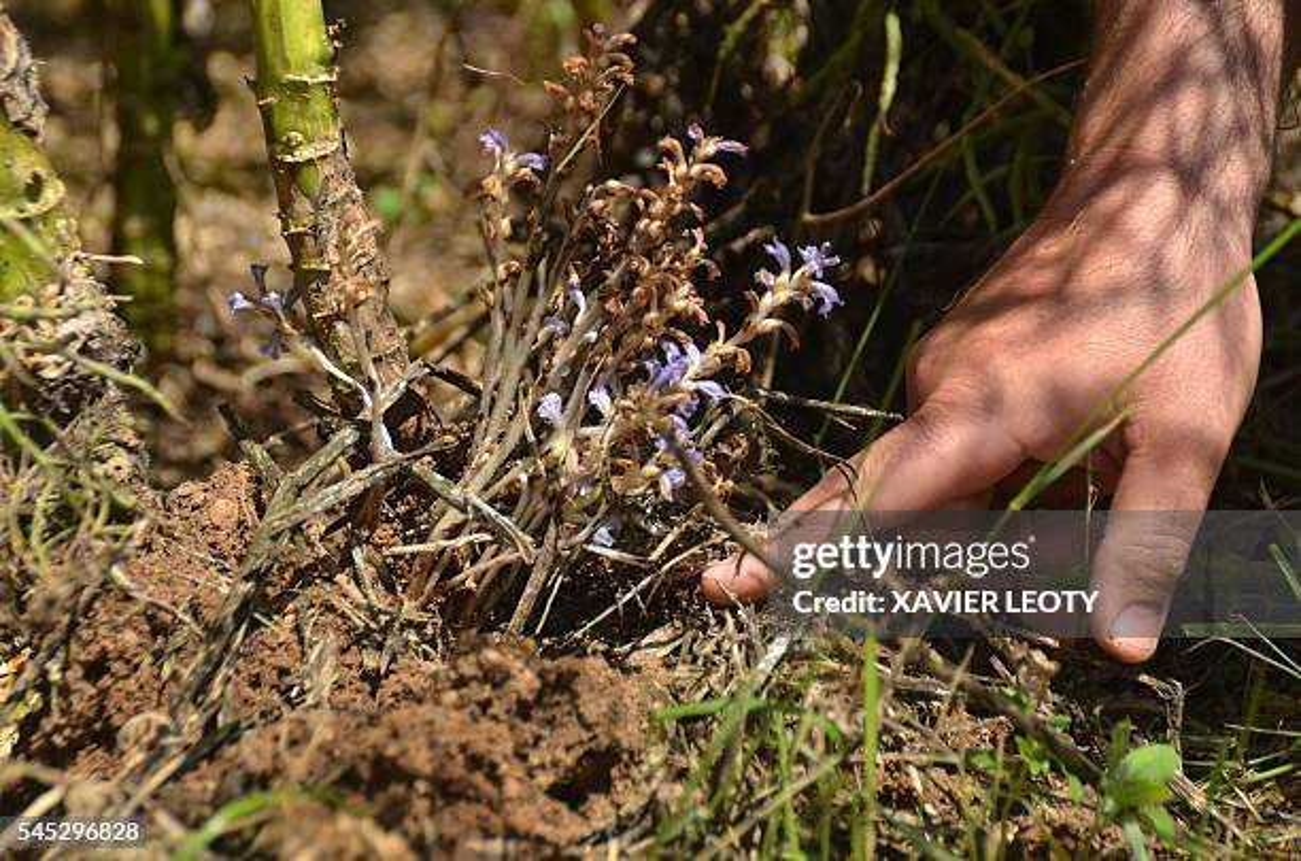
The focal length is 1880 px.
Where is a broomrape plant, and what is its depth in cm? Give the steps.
Location: (587, 353)
Endpoints: (498, 613), (630, 39)
Size in pixels = sqrt((630 - 498)^2 + (613 - 39)^2) = 589 px
True size: about 18.5 cm
Depth = focal length * true size / size in pixels = 1880 * 18.5 / 589 = 59.0 cm
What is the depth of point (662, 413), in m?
0.57
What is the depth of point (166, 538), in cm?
59.4
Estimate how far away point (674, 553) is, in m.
0.62
